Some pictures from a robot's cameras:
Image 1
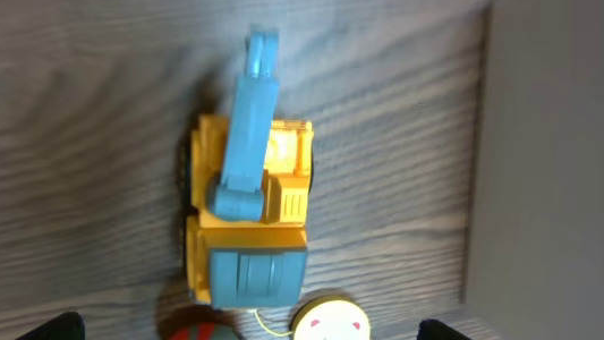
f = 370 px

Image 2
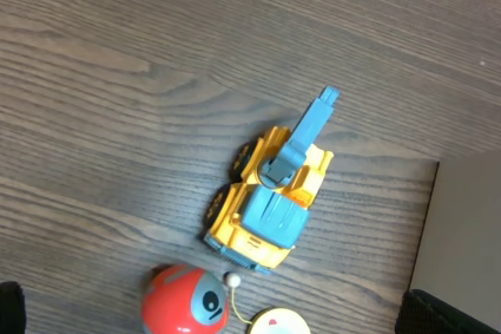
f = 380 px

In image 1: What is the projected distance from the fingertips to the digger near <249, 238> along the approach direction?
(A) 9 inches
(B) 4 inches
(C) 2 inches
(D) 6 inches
C
